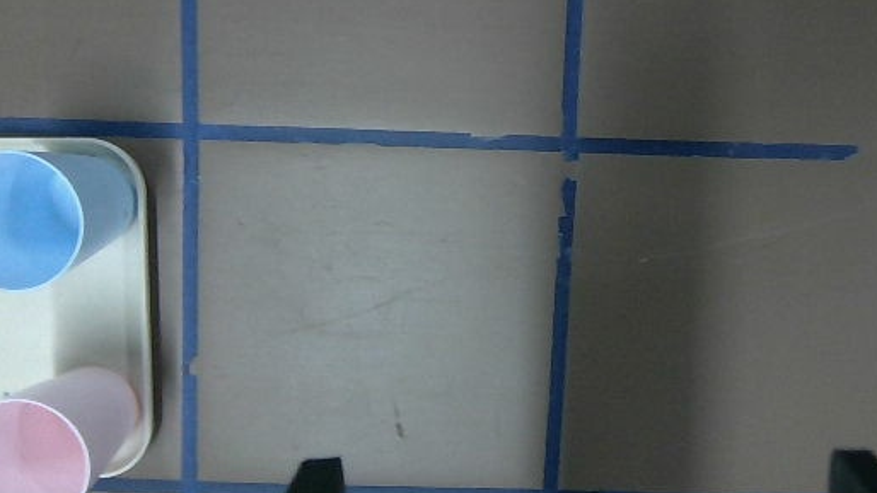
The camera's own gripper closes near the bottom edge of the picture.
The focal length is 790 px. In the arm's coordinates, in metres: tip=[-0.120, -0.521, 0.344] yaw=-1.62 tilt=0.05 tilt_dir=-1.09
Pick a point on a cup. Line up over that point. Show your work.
Cup: at (45, 440)
Going straight down, the gripper lands at: (522, 229)
Gap right in the picture ~ -0.290 m
Gap up in the picture ~ -0.114 m
Picture right, in the arm's axes = (cos(yaw), sin(yaw)) = (cos(-1.62), sin(-1.62)) = (-0.049, -0.999)
Picture up, in the arm's axes = (-sin(yaw), cos(yaw)) = (0.999, -0.049)
Move = gap right * picture right + gap up * picture up = -0.290 * (-0.049, -0.999) + (-0.114) * (0.999, -0.049) = (-0.100, 0.295) m
New position = tip + move = (-0.120, -0.521) + (-0.100, 0.295) = (-0.220, -0.226) m
Length of the move = sqrt((-0.100)**2 + 0.295**2) = 0.311 m
Lined up already (within 0.02 m)? 0.311 >= 0.02, so no
